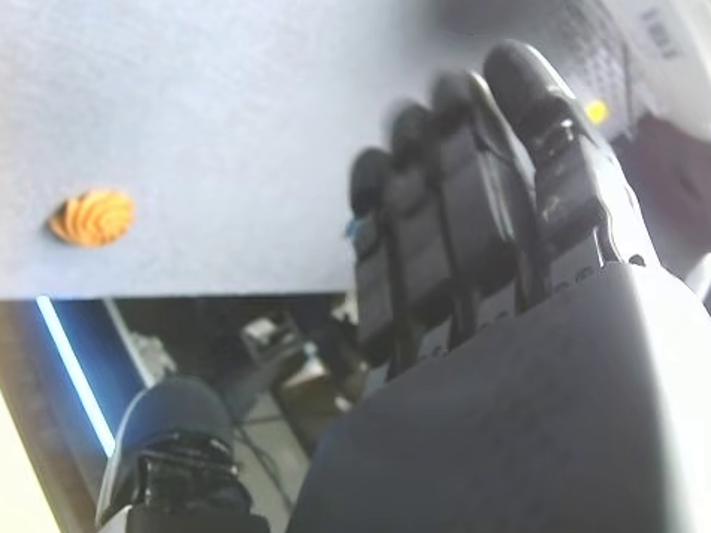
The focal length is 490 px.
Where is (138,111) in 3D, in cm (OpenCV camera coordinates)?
(-11.0, -7.9, 27.1)

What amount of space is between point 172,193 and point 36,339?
13.77 inches

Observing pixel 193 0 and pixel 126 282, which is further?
pixel 126 282

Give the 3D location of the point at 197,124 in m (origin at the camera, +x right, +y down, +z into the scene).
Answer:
(-0.089, -0.082, 0.302)

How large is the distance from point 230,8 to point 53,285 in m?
0.21

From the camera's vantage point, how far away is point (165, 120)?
28.6 centimetres

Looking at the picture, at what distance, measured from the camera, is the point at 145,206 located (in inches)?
13.22

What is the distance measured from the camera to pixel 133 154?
0.965 ft

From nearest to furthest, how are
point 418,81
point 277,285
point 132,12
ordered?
point 132,12, point 418,81, point 277,285

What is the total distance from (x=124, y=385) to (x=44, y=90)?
1.472ft

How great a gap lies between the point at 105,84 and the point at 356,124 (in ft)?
0.60

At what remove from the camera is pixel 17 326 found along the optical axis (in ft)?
1.89

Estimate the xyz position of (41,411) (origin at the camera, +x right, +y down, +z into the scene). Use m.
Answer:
(-0.309, 0.144, 0.530)

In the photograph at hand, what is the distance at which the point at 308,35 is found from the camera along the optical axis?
28.9 cm

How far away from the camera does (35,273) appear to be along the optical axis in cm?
32.9

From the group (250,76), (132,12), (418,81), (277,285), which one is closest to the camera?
(132,12)

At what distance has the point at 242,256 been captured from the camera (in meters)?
0.46

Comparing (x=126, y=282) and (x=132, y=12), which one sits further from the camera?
(x=126, y=282)

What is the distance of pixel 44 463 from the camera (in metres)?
0.50

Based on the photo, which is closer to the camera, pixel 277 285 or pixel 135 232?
pixel 135 232

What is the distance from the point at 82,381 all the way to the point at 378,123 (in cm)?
43.2

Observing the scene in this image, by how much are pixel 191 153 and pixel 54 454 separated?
1.209ft

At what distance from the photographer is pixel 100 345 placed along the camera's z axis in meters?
0.62
